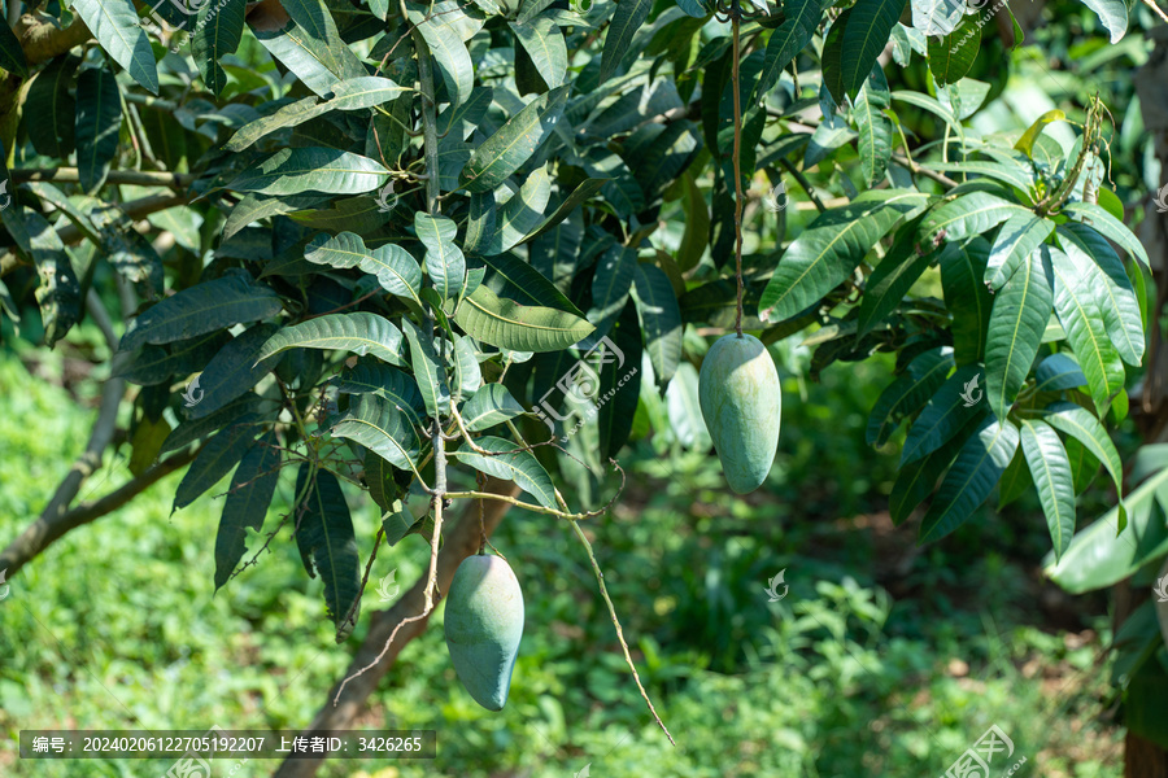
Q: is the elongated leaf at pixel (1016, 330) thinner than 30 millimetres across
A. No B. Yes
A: A
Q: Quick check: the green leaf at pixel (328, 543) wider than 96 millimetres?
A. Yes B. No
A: B
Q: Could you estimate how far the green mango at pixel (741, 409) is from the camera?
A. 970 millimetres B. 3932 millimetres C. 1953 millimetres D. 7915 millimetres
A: A
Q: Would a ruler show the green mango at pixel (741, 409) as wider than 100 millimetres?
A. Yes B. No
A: B
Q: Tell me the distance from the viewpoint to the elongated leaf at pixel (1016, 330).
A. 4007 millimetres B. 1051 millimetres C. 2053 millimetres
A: B
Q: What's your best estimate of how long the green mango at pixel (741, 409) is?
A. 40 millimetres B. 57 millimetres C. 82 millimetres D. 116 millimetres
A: D
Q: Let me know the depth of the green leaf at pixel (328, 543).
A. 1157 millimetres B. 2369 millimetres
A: A
